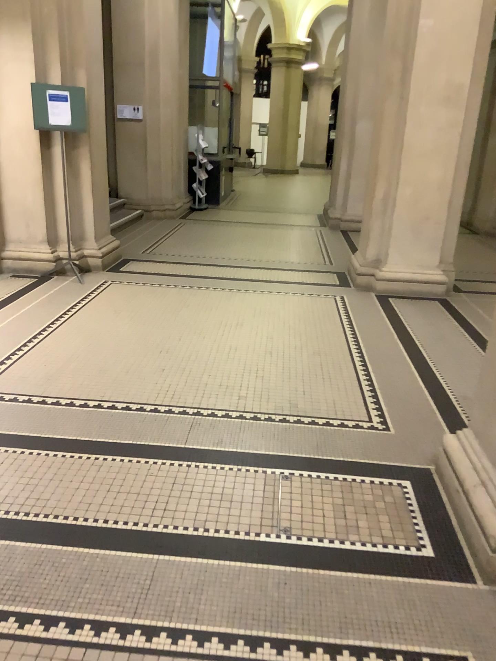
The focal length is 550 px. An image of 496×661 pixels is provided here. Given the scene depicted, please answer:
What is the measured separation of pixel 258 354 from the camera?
3850mm

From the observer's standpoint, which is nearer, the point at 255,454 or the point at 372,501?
the point at 372,501

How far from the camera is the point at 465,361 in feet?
12.8

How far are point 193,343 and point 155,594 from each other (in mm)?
2283

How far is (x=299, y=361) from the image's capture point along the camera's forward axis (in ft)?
12.3

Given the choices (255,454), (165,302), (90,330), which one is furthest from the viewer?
(165,302)

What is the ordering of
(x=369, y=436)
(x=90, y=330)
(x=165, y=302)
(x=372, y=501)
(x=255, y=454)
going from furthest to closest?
(x=165, y=302)
(x=90, y=330)
(x=369, y=436)
(x=255, y=454)
(x=372, y=501)

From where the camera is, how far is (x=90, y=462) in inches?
99.5

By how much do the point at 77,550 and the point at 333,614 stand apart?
0.93m

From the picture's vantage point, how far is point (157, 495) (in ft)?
7.62

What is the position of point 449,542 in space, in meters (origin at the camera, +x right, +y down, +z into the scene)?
(0.79, 0.85, 2.12)

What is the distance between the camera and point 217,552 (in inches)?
80.0

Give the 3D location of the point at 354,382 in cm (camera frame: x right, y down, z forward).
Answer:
(68, 37, 348)

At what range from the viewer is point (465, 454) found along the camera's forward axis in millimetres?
2367

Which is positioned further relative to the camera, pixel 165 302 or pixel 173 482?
pixel 165 302

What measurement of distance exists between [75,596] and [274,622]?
0.65m

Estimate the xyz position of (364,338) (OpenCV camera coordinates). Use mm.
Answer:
(902, 115, 4207)

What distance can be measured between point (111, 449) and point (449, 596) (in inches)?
62.4

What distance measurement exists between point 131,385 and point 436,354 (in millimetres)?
2225

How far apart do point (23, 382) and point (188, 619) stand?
198 centimetres

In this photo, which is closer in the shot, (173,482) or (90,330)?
(173,482)

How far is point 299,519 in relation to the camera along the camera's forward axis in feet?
7.29

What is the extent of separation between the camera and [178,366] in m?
3.59
